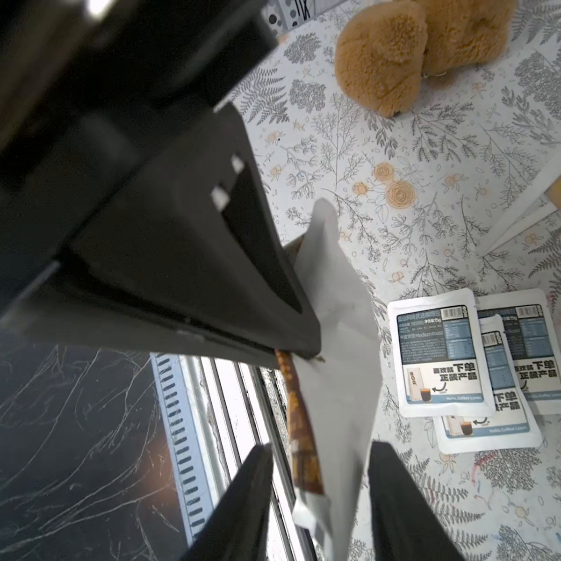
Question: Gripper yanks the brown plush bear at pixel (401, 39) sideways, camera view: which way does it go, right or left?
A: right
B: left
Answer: B: left

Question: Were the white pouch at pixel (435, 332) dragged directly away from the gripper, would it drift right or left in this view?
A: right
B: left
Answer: A: right

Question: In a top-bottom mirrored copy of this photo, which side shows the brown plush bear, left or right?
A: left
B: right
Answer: B: right

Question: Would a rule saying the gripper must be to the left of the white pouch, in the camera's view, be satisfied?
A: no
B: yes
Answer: B: yes

